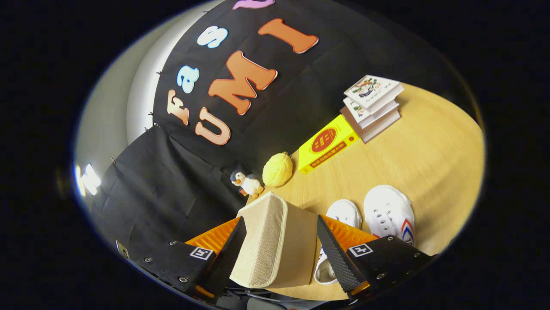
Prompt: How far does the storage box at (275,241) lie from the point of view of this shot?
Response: 8.9 inches

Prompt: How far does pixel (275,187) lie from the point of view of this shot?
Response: 28.8 inches

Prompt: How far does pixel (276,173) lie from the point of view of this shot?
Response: 24.9 inches

